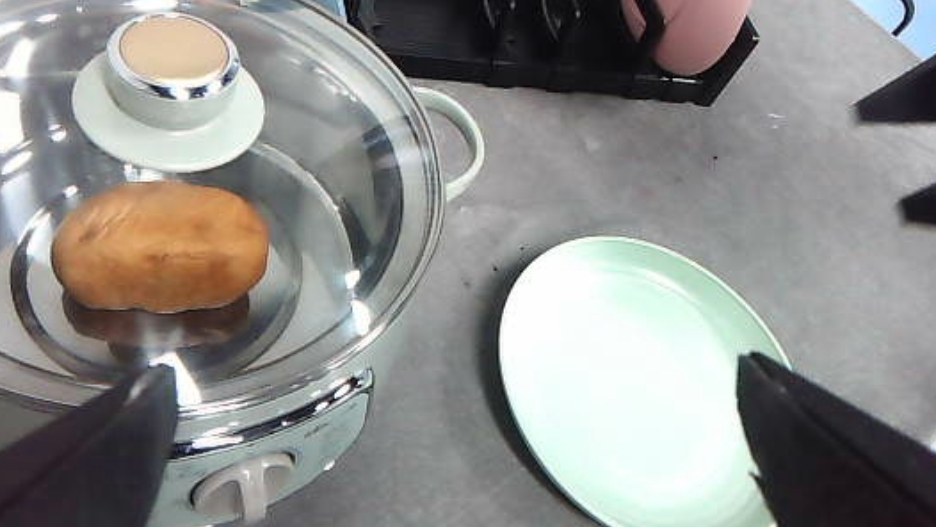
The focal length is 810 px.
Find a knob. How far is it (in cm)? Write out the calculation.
Position in the image: (242, 488)
Endpoints: (193, 504), (289, 480)
Apparent size = √((289 - 193)² + (504 - 480)²) = 99 px
Physical size ≈ 3.7 cm
Depth = focal length · physical size / apparent size = 810 · 3.7 / 99 = 30.3 cm
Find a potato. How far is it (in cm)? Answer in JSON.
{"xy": [148, 246], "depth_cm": 36.3}
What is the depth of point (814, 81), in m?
0.810
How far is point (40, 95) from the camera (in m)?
0.395
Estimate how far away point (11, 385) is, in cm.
26.7
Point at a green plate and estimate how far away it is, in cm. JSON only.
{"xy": [621, 340], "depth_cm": 53.1}
